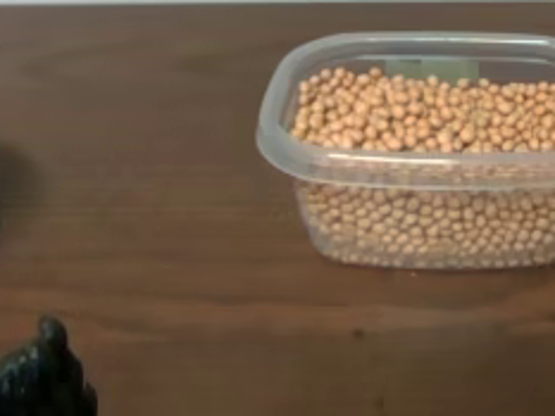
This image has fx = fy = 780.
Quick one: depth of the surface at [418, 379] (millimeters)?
303 millimeters
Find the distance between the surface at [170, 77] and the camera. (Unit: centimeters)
51.7 centimeters
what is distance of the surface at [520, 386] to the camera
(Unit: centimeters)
29.2 centimeters
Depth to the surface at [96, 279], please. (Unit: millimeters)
373 millimeters
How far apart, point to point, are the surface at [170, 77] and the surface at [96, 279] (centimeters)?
18.5 centimeters
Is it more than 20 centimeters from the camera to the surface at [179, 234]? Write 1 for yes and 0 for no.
1
